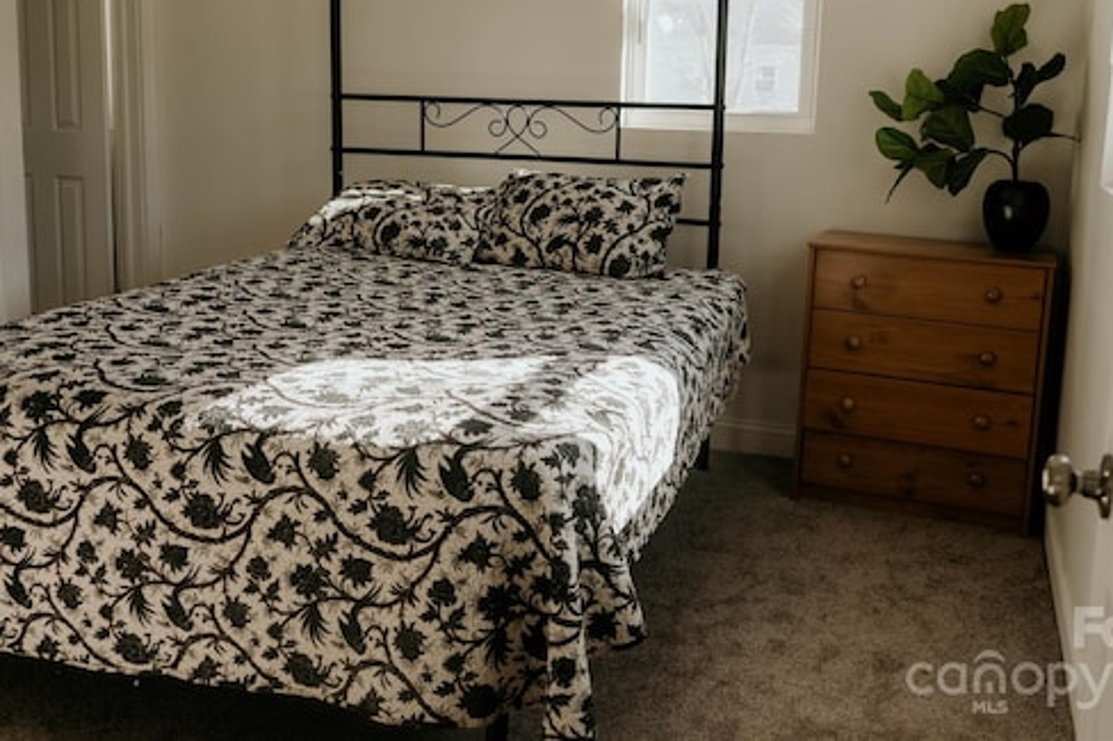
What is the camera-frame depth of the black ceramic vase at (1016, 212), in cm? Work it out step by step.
Opposite edges: (1016, 179), (1017, 255)
Physical size across the line of sight: about 21.4 cm
Apparent size = sqrt((1017 - 1016)^2 + (255 - 179)^2) = 76 px
Focal length: about 1150 px
Depth = focal length * physical size / apparent size = 1150 * 21.4 / 76 = 323.8 cm
